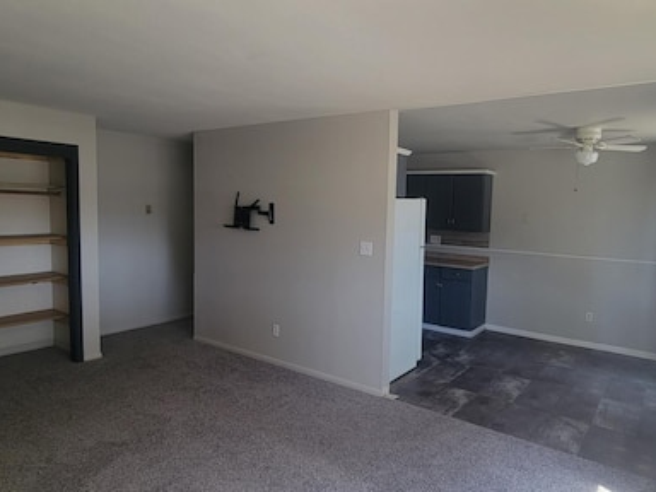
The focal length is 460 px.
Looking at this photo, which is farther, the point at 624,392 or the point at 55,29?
the point at 624,392

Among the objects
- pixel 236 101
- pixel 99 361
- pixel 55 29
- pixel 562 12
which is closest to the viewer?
pixel 562 12

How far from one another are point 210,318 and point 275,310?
0.98 m

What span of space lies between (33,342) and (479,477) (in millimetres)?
4392

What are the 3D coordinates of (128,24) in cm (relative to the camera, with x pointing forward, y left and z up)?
(201, 81, 92)

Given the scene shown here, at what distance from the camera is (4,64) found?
276cm

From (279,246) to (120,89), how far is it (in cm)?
175

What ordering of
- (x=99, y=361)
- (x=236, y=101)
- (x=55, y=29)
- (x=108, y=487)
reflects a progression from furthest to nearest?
(x=99, y=361)
(x=236, y=101)
(x=108, y=487)
(x=55, y=29)

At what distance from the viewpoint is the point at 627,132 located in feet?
12.7

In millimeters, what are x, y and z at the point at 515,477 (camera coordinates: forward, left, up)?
(2439, -1050, -1293)

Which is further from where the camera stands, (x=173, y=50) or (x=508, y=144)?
(x=508, y=144)

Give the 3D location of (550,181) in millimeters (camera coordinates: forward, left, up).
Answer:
(5099, -2636, 756)

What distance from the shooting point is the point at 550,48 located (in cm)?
194

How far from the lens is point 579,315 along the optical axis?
497cm

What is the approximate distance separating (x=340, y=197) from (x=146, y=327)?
10.5 ft

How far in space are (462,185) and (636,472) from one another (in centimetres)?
373

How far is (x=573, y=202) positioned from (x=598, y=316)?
134 cm

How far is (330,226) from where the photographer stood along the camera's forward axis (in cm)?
387

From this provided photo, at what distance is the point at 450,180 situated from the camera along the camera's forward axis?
5683mm

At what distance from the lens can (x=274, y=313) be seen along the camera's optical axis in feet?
14.3

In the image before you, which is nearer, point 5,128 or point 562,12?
point 562,12

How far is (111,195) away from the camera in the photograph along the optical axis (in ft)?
17.3

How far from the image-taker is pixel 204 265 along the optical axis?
4.97m
